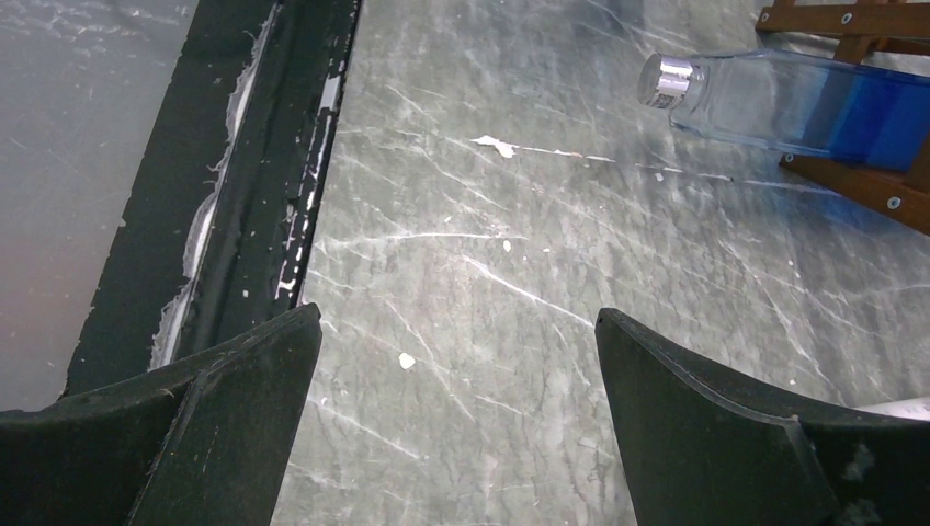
In the camera view, which side of the silver cap at (664, 77), right or left, faces away from the gripper?
=> right
Which side of the frame should the arm head for if it wants to touch the silver cap at (664, 77): right or left?
=> right
If air were blown at the bottle at (792, 103) from the outside inward toward the photo's middle, which way would the bottle at (792, 103) be pushed, left or right?
=> left
